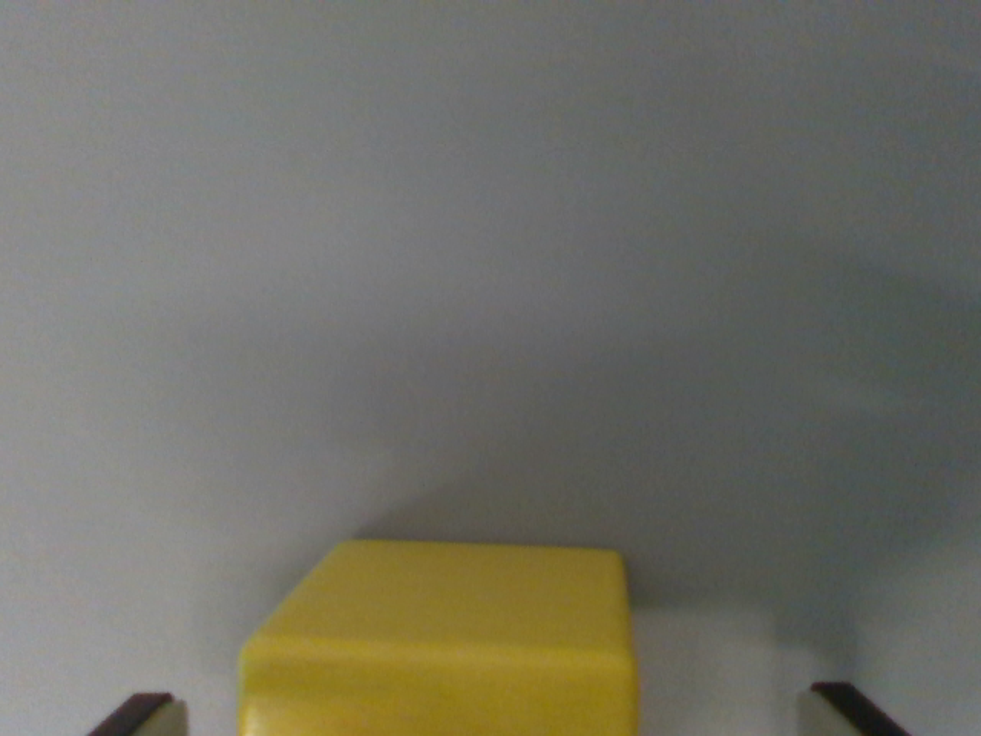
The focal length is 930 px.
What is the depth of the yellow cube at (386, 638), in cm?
10.7
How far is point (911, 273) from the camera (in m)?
0.134
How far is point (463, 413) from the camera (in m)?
0.140
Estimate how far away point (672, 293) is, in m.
0.137
